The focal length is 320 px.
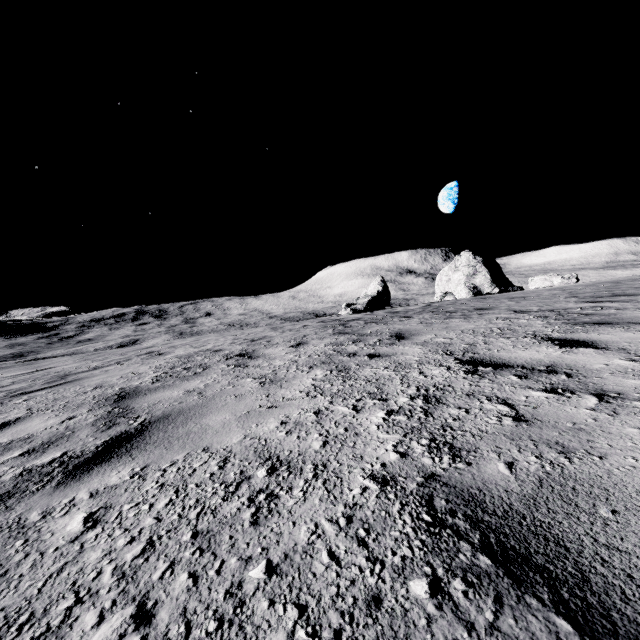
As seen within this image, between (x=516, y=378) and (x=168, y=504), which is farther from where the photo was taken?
(x=516, y=378)

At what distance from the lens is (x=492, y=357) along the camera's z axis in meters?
3.14

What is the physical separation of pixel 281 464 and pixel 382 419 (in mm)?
732

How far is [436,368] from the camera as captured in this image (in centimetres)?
307

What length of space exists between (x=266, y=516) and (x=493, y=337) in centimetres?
367

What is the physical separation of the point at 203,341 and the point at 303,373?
341 inches

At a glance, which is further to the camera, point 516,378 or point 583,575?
point 516,378

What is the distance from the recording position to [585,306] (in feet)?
18.8

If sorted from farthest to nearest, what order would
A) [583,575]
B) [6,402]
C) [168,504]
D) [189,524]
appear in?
[6,402], [168,504], [189,524], [583,575]

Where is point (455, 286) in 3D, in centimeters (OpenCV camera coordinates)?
(1444, -357, 3409)

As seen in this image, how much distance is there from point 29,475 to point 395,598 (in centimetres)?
237

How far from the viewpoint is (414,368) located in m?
3.19

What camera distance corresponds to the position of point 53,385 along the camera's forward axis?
17.6 ft

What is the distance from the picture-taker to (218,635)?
87 centimetres

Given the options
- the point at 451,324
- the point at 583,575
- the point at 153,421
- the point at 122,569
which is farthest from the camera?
the point at 451,324

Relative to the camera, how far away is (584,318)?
4422mm

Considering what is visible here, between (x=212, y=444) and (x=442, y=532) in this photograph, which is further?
(x=212, y=444)

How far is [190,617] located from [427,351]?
3.38 metres

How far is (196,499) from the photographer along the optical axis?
60.1 inches

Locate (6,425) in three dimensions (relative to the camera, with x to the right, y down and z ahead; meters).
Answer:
(-3.19, 1.07, 3.25)

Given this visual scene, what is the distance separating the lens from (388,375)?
3.09 m

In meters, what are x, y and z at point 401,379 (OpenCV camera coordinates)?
(0.74, 0.54, 2.90)

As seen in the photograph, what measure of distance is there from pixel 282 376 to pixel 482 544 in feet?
9.44
